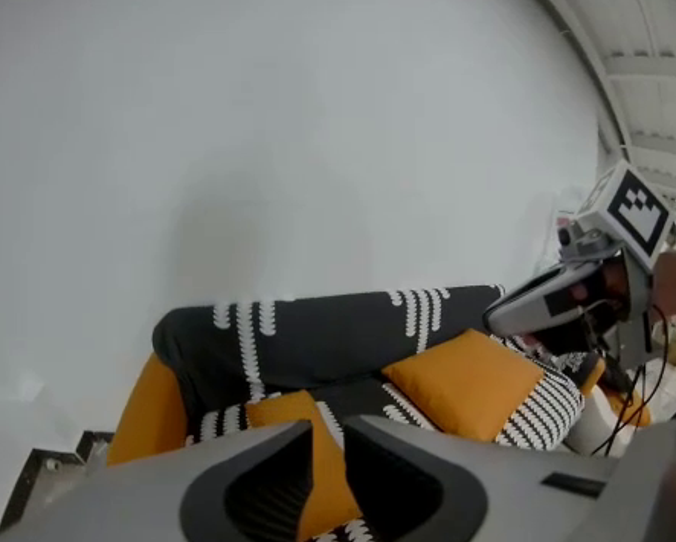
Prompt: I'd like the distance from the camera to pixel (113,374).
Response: 47.9 centimetres

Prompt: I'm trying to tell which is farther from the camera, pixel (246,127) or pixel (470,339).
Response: pixel (470,339)

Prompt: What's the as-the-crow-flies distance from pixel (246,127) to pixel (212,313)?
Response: 50.8 centimetres

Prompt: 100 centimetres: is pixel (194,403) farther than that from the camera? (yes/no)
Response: no

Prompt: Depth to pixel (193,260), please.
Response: 55.3 centimetres

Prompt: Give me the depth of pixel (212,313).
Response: 57.5 centimetres

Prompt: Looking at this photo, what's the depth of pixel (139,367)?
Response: 52.0 centimetres

